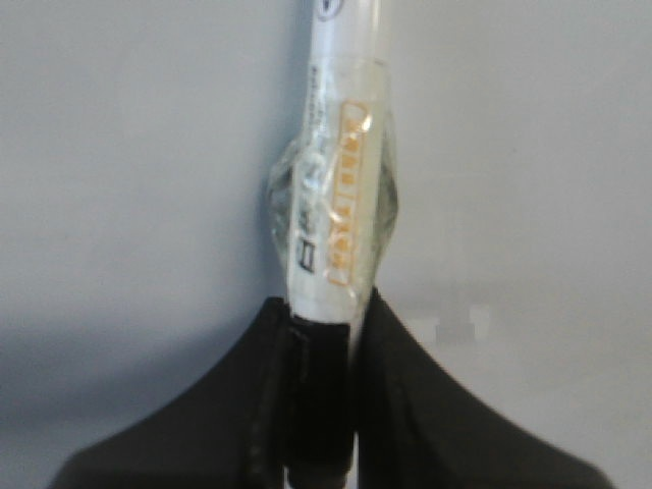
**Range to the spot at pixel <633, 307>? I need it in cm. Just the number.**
15.9

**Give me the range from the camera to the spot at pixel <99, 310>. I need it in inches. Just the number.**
4.9

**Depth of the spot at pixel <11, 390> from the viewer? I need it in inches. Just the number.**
5.1

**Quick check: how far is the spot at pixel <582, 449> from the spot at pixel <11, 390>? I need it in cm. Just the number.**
18.1

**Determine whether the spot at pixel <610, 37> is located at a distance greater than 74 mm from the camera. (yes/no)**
Yes

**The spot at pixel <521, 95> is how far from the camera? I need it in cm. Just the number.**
13.1

